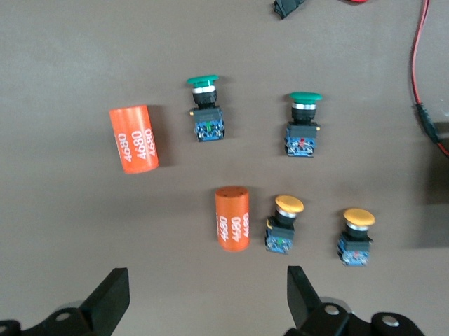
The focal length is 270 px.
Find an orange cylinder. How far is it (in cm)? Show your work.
Location: (131, 125)
Opposite edges: (127, 107), (141, 172)
Size in the image = sqrt((141 - 127)^2 + (172 - 107)^2) = 66 px
Actual size: about 8.0 cm
Depth = focal length * actual size / size in the image = 270 * 8.0 / 66 = 32.7 cm
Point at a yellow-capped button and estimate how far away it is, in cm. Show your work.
Location: (289, 203)
Opposite edges: (275, 199), (303, 208)
Size in the image = sqrt((303 - 275)^2 + (208 - 199)^2) = 29 px
Actual size: about 3.9 cm
Depth = focal length * actual size / size in the image = 270 * 3.9 / 29 = 36.3 cm
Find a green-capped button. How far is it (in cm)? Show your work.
Location: (307, 98)
Opposite edges: (292, 98), (321, 98)
Size in the image = 321 - 292 = 29 px
Actual size: about 3.4 cm
Depth = focal length * actual size / size in the image = 270 * 3.4 / 29 = 31.7 cm
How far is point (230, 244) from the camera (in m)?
0.37
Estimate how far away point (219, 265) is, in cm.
42.9
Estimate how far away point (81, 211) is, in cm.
40.8
